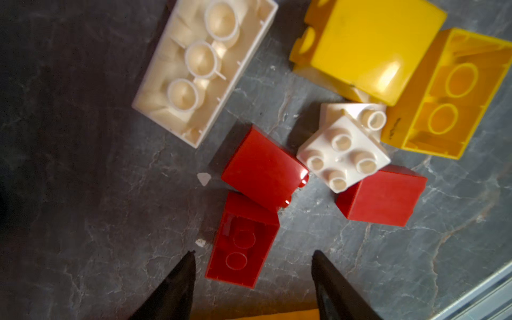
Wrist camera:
**Question:** Using screen coordinates where y increases downward, is the dy needed to move a cursor from the red lego seen at (249, 224) to the yellow square brick seen at (360, 50) negative or positive? Answer in JSON.
**Answer:** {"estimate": "negative"}

**Question:** Dragging a cursor across the photo from the right edge to the left edge, which would it pass first, the red lego seen at (249, 224) or the yellow square brick seen at (360, 50)? Answer in JSON.
**Answer:** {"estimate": "the yellow square brick"}

**Question:** Which would be the incorrect pick if the instruction was 'take the one on the left in this view', the yellow square brick seen at (360, 50) or the red lego seen at (249, 224)? Answer in JSON.
**Answer:** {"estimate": "the yellow square brick"}

**Question:** First claim: the red lego seen at (249, 224) is closer to the camera than the yellow square brick seen at (360, 50). Second claim: the yellow square brick seen at (360, 50) is closer to the camera than the red lego seen at (249, 224). Which should be rejected, the second claim or the first claim? Answer in JSON.
**Answer:** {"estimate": "the first claim"}

